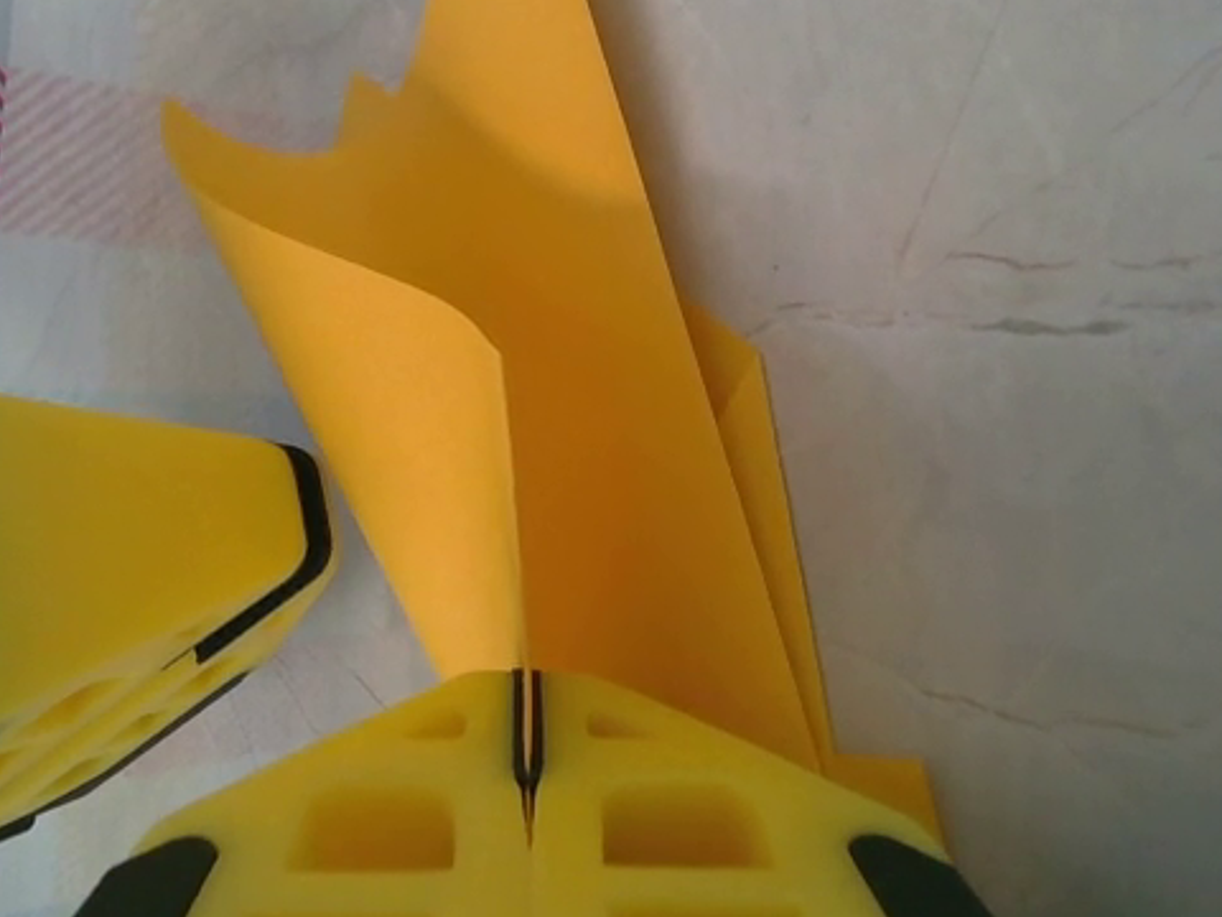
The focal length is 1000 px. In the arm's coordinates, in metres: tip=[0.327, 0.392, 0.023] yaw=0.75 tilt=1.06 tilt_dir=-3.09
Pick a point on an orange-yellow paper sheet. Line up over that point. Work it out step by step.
Orange-yellow paper sheet: pixel (456, 284)
Going straight down, the gripper lands at: (633, 709)
Gap right in the picture ≈ -0.020 m
Gap up in the picture ≈ 0.046 m
Picture right, in the arm's axes = (cos(yaw), sin(yaw)) = (cos(0.75), sin(0.75)) = (0.732, 0.682)
Picture up, in the arm's axes = (-sin(yaw), cos(yaw)) = (-0.682, 0.732)
Move = gap right × picture right + gap up × picture up = -0.020 × (0.732, 0.682) + 0.046 × (-0.682, 0.732) = (-0.046, 0.020) m
New position = tip + move = (0.327, 0.392) + (-0.046, 0.020) = (0.281, 0.412) m
Distance to move = √((-0.046)² + 0.020²) = 0.050 m
Lined up to begin with (within 0.02 m)? 0.050 ≥ 0.02, so no
